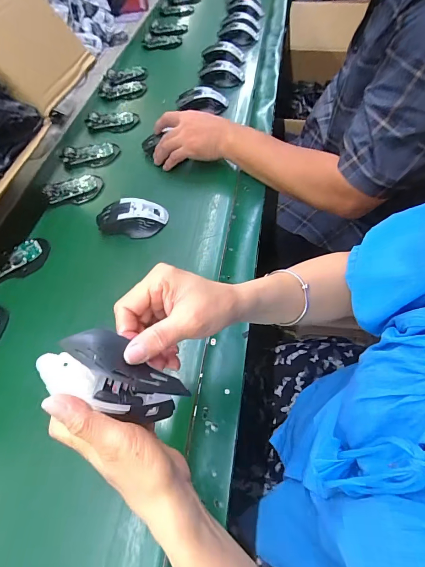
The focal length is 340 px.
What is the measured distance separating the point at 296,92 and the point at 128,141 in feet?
2.922

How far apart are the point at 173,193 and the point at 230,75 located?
409 mm

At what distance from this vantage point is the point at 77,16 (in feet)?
3.202

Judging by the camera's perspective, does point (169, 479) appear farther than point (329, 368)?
No

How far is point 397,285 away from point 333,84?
0.595 meters

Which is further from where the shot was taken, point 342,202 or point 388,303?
point 342,202

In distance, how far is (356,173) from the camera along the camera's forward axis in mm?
506

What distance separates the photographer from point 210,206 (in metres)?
0.590

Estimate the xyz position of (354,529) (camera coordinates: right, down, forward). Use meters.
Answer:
(0.120, 0.208, 0.285)

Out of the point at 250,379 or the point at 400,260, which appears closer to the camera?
the point at 400,260

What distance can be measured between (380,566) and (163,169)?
62.9cm

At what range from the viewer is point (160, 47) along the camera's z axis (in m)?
1.023

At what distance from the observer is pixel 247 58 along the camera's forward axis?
0.947 m

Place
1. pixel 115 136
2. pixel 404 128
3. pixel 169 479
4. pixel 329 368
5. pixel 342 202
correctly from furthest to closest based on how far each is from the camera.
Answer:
pixel 115 136 > pixel 329 368 > pixel 342 202 > pixel 404 128 > pixel 169 479

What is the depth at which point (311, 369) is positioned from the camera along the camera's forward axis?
0.617 m

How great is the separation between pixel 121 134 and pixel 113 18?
2.201 feet

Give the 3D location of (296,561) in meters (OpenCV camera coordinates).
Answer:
(0.111, 0.365, 0.444)

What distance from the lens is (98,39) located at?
3.133 ft

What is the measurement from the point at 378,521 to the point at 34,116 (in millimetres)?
682

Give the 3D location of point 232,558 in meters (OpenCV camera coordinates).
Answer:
(0.015, 0.203, 0.248)

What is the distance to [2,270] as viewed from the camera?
0.519m

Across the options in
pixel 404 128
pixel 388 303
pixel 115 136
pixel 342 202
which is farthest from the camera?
pixel 115 136

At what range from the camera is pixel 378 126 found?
45.9 centimetres
